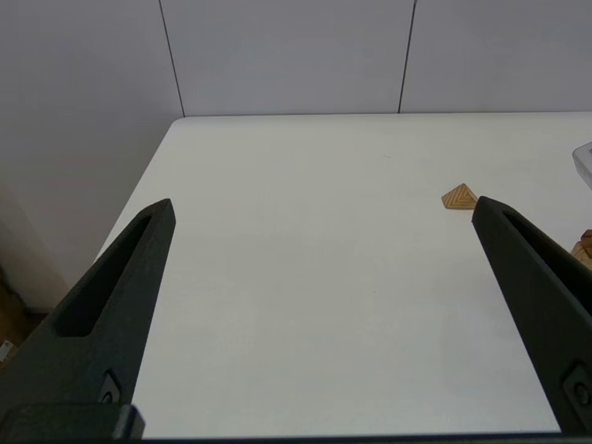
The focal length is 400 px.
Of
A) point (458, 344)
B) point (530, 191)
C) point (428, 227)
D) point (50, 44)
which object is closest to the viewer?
point (458, 344)

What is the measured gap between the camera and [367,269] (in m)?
0.434

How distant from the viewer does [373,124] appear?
27.34 inches

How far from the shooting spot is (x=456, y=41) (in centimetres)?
64.0

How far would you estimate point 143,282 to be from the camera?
0.299 feet

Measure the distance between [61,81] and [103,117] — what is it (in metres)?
0.087

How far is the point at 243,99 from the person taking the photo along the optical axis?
722mm

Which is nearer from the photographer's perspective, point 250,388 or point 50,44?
point 250,388

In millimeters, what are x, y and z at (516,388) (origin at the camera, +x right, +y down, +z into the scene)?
(185, 139, 326)

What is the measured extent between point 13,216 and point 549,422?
3.885ft

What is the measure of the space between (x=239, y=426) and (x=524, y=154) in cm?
56.1

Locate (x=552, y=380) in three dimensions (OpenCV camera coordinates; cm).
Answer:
(5.5, 3.4, 8.4)

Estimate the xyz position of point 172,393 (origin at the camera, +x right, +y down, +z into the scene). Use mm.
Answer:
(-103, 144, 332)

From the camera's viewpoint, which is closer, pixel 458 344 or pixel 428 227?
pixel 458 344

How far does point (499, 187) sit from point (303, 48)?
1.236ft

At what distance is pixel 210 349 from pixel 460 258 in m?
0.286

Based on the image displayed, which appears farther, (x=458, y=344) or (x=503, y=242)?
(x=458, y=344)

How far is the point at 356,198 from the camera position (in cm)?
53.2

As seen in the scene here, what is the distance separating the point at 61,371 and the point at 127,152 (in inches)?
32.23

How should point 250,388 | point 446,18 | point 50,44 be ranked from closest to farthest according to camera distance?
point 250,388, point 446,18, point 50,44

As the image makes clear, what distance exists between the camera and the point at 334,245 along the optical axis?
0.465 m

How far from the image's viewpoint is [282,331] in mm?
376

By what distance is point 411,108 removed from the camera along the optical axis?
0.719 meters
